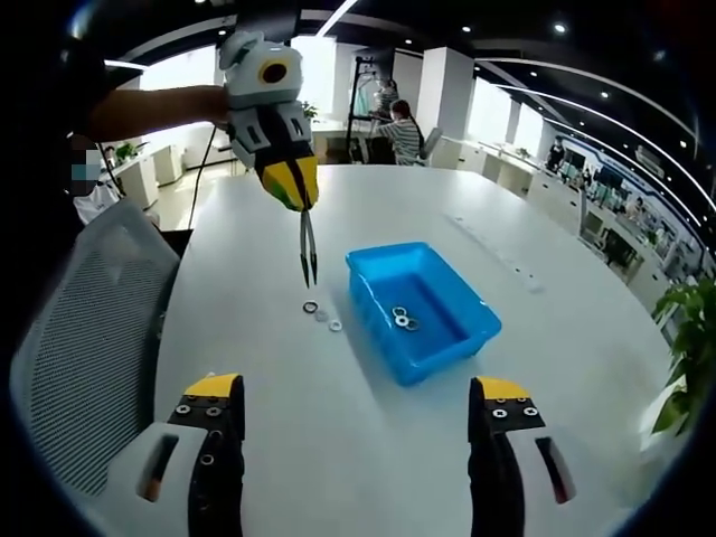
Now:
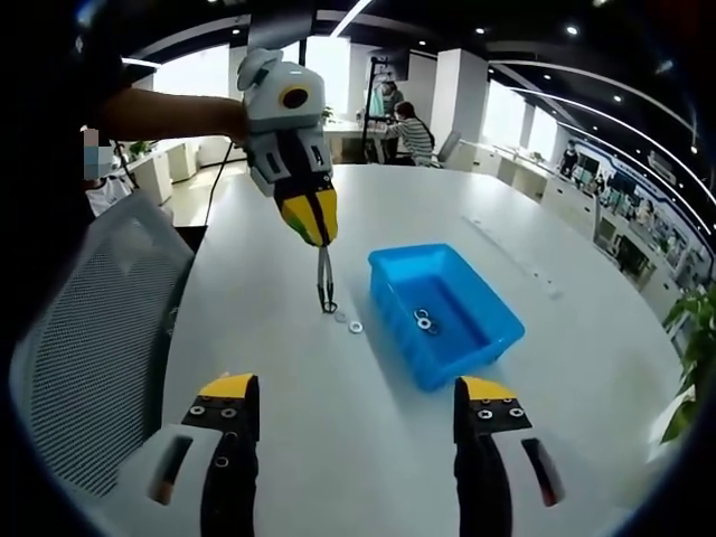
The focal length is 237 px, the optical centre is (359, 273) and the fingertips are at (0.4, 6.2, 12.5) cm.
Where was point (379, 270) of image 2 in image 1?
[358, 269]
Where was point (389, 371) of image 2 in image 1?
[368, 368]
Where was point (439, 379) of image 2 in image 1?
[417, 375]
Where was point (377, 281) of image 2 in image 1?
[356, 280]
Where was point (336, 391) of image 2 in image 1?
[317, 388]
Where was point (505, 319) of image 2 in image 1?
[482, 314]
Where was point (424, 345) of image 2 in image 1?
[402, 341]
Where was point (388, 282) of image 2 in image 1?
[366, 281]
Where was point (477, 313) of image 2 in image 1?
[454, 309]
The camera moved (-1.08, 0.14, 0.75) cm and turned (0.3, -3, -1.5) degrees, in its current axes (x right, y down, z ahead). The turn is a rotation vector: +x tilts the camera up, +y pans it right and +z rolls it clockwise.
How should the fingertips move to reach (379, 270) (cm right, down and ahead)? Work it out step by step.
Same point in image 1: (358, 269)
Lens distortion: small
With the camera's turn undone = (358, 269) rotated by (-0.3, 3, 1.5) degrees = (371, 270)
Disparity in x = 371 − 379 = -8 px, too small to triangulate
Estimated depth ≈ 25.8 cm
Right of the camera = (x − centre x) × depth / focal length = (379 − 359) × 25.8 / 237 = 2.2 cm
Down from the camera = (y − centre y) × depth / focal length = (270 − 273) × 25.8 / 237 = -0.3 cm
Offset = (right, down, depth) − fingertips = (2.2, -0.3, 25.8) − (0.4, 6.2, 12.5) = (1.8, -6.5, 13.3) cm
Is that point where the fingertips would close? no
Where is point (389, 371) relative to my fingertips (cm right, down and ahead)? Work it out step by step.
Same point in image 1: (368, 368)
Lens distortion: too large to triangulate
Estimated depth ≈ 21.8 cm
Right of the camera ≈ 3.0 cm
Down from the camera ≈ 9.7 cm
Offset = (right, down, depth) − fingertips = (3.0, 9.7, 21.8) − (0.4, 6.2, 12.5) = (2.6, 3.5, 9.3) cm
Is that point where the fingertips would close? no
